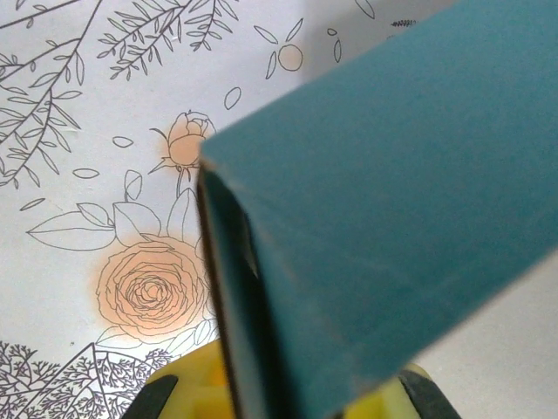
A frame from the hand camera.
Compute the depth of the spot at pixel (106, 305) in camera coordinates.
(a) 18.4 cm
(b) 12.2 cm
b
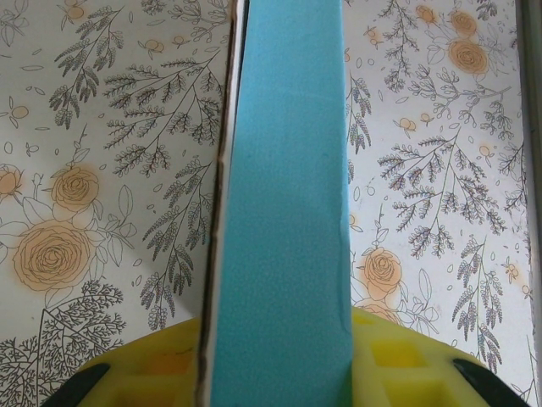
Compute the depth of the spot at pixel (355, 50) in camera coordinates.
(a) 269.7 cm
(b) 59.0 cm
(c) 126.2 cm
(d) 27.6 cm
d
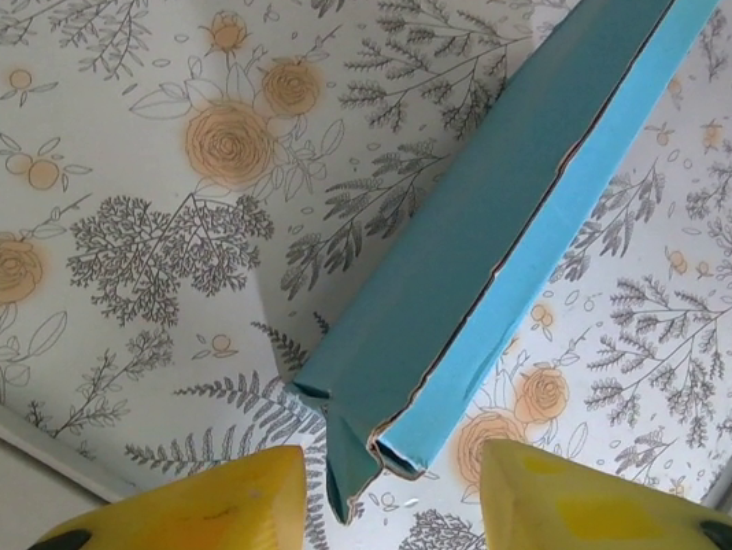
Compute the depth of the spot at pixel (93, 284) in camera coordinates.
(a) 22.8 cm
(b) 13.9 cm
a
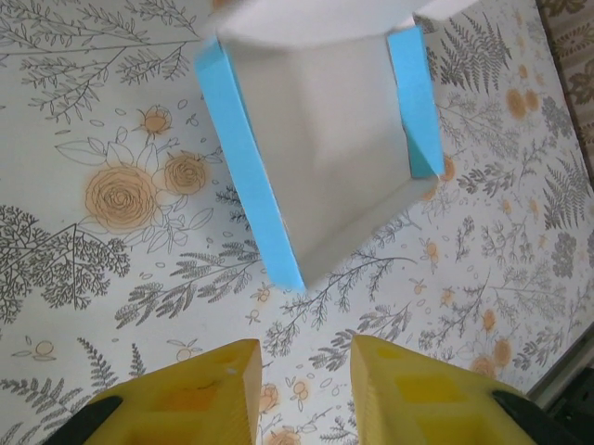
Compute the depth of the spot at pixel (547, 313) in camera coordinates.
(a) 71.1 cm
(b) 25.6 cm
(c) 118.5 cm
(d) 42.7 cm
d
